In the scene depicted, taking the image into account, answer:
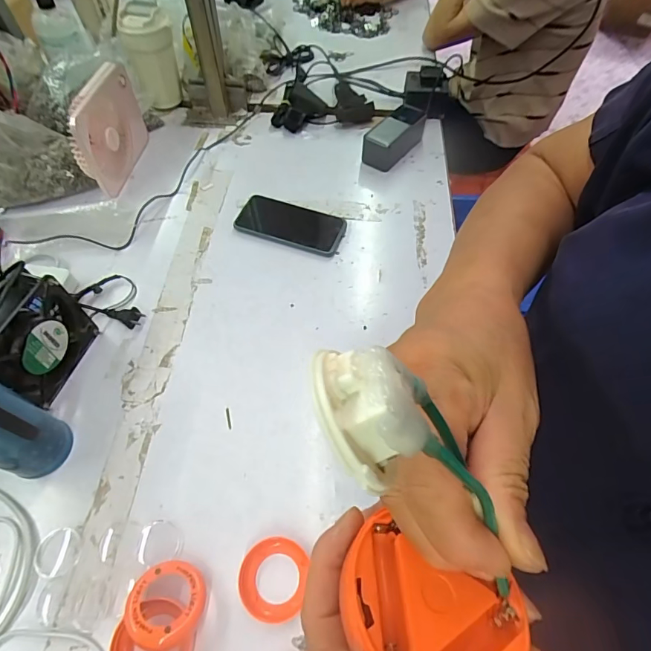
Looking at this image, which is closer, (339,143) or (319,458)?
(319,458)

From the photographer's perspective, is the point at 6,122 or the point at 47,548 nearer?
the point at 47,548

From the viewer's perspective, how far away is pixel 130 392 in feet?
1.617

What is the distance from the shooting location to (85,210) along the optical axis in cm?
57.0

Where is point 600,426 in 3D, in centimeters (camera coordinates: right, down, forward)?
(13.4, 4.9, 20.3)

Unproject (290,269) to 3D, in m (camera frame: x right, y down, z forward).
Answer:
(-0.050, -0.080, 0.589)

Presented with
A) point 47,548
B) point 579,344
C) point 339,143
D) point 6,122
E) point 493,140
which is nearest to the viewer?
point 579,344

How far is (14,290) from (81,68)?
0.457 m

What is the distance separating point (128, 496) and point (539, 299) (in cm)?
42.9

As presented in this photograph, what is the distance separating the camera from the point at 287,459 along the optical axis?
1.484 feet

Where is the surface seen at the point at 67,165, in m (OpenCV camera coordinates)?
(-0.393, -0.244, 0.632)

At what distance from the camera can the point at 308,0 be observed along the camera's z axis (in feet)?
3.217

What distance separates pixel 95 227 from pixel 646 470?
0.652 meters

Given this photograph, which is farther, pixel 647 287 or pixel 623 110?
pixel 623 110

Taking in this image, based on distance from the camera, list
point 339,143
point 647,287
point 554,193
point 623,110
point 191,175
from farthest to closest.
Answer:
point 339,143 → point 191,175 → point 554,193 → point 623,110 → point 647,287

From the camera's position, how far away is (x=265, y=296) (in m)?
0.566

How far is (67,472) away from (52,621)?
0.135 meters

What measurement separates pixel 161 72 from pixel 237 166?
0.715 feet

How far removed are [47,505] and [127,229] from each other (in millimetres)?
367

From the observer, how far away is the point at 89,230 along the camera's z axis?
59.3cm

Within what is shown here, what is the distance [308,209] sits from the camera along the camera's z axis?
0.640 metres

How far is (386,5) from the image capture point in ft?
3.392

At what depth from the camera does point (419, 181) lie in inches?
27.71
